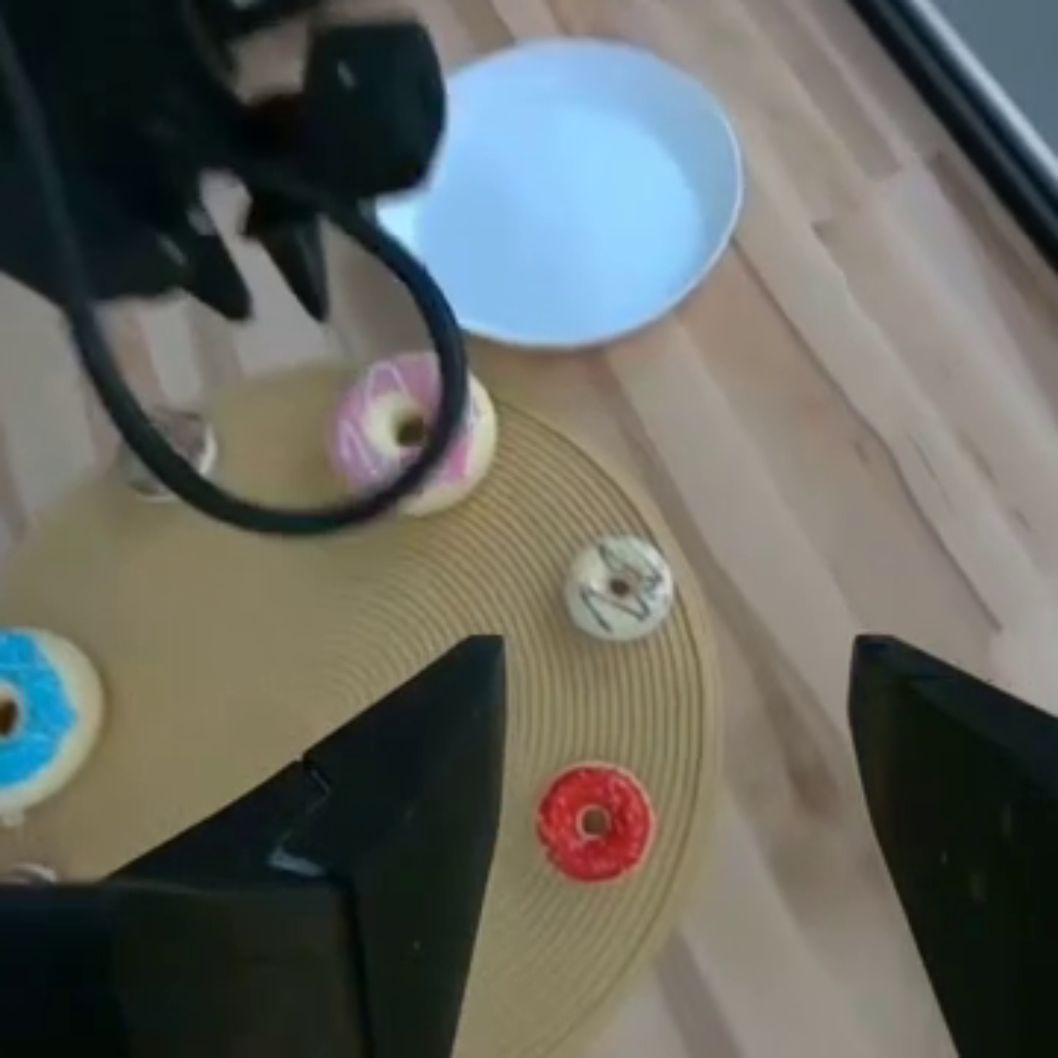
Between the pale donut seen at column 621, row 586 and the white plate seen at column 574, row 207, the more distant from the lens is the white plate.
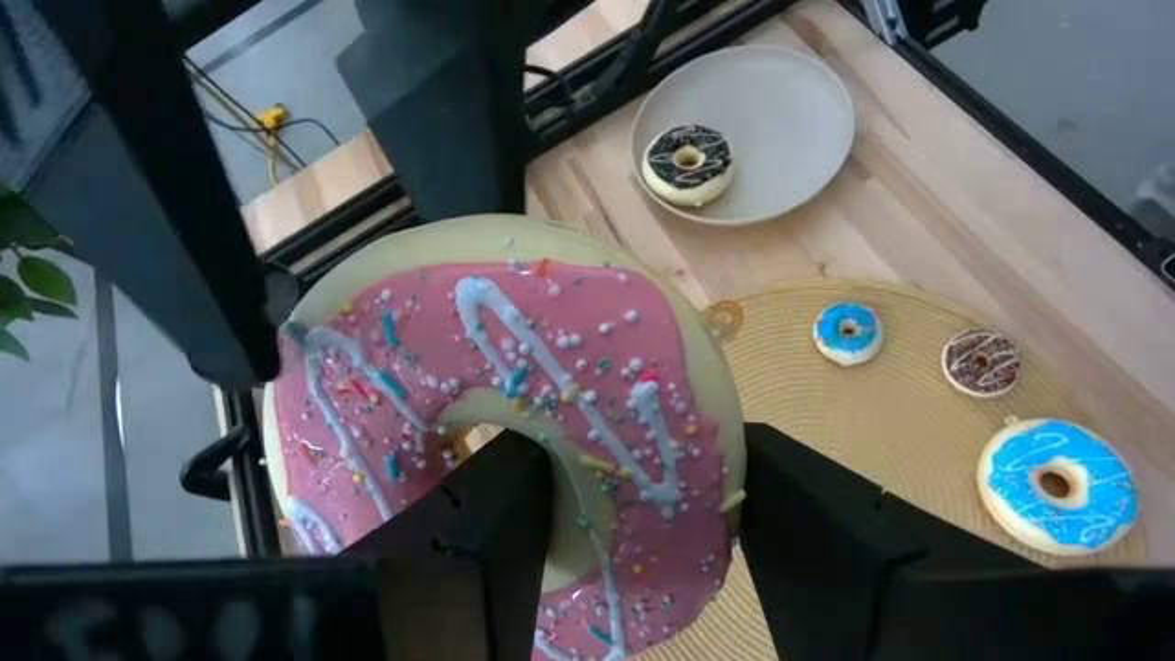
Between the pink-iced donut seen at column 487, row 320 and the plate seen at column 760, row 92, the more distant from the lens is the plate.
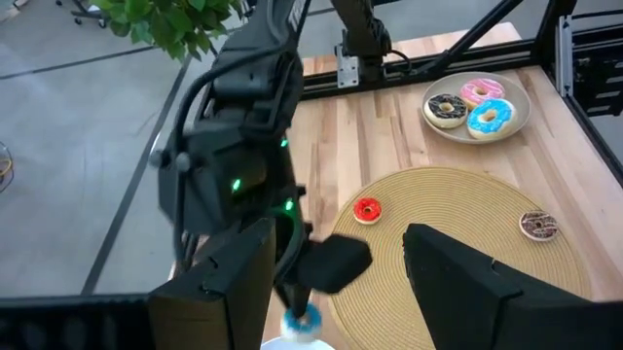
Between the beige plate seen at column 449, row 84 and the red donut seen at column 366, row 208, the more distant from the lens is the beige plate.
